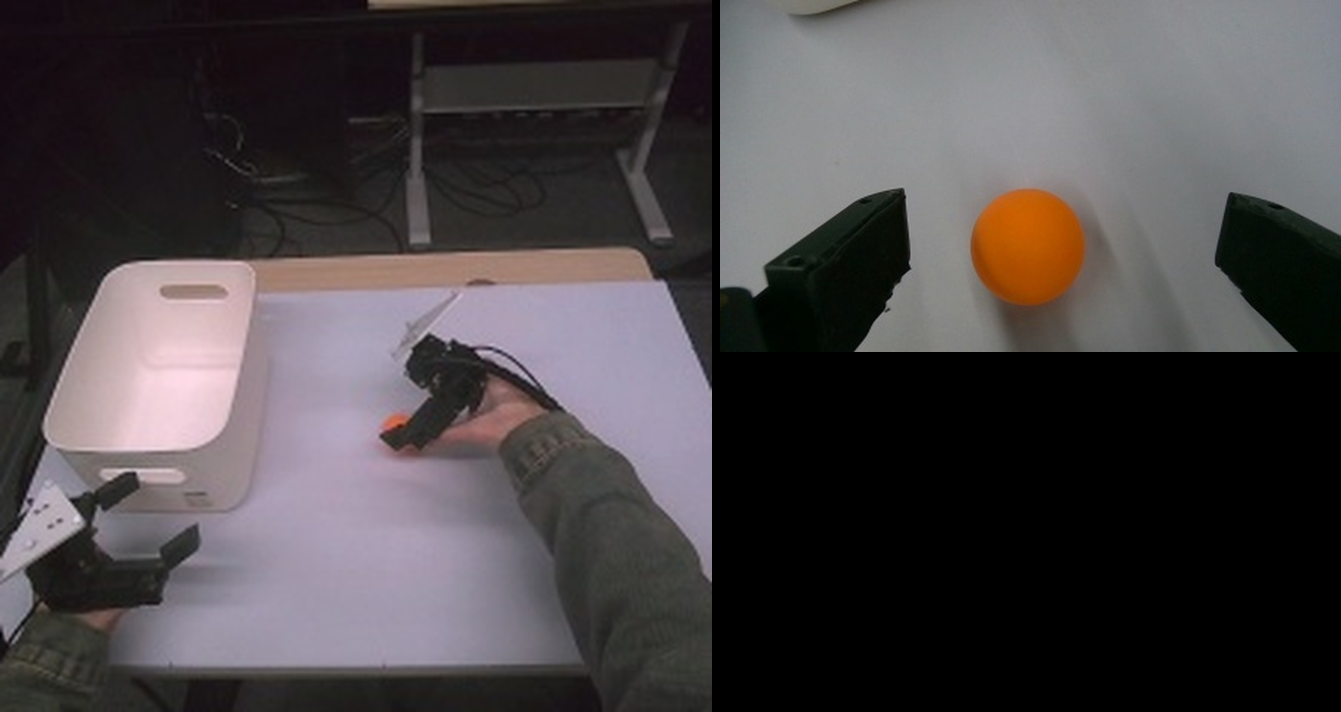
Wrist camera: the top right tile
the ball located at (1028, 243), width

3.9cm

